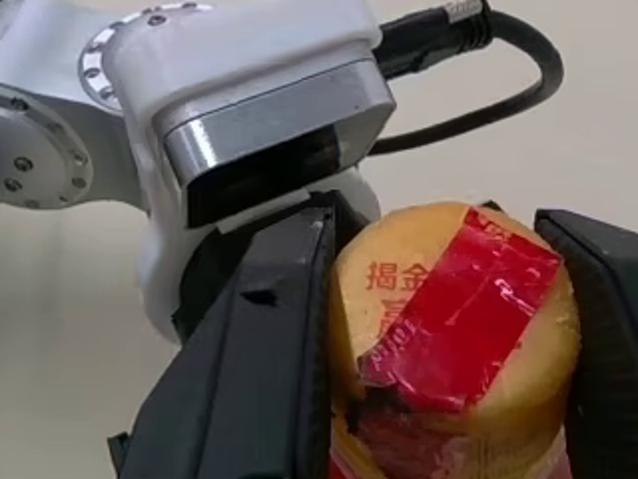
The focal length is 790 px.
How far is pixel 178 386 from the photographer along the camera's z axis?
7.0 cm

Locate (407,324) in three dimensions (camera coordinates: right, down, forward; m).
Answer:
(0.009, 0.009, 0.082)

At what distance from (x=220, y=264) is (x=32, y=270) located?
20.7 cm

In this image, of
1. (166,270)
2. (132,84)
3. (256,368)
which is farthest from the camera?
(166,270)

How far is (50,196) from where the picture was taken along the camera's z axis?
9.57 inches

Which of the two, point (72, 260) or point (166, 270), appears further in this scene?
point (72, 260)

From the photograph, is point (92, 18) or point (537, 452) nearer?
point (537, 452)

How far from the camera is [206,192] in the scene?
14.7cm

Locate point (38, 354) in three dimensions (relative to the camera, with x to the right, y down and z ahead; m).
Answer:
(-0.113, 0.046, 0.330)

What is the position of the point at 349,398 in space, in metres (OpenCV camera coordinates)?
(0.003, 0.016, 0.083)

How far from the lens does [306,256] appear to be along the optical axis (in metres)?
0.083

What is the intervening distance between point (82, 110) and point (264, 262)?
15.1 centimetres

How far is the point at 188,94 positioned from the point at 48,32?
110 millimetres

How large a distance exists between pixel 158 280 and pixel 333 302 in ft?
0.405

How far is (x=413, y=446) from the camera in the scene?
0.083 meters

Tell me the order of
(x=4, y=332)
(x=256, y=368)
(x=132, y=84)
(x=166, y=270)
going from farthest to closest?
(x=4, y=332) → (x=166, y=270) → (x=132, y=84) → (x=256, y=368)

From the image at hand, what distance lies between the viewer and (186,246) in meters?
0.182

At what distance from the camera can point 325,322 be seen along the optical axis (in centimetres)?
8.1

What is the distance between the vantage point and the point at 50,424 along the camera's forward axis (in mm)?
311

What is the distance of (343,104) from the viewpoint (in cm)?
14.2

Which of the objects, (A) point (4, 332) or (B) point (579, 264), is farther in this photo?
(A) point (4, 332)

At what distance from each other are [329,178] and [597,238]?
8.9 cm
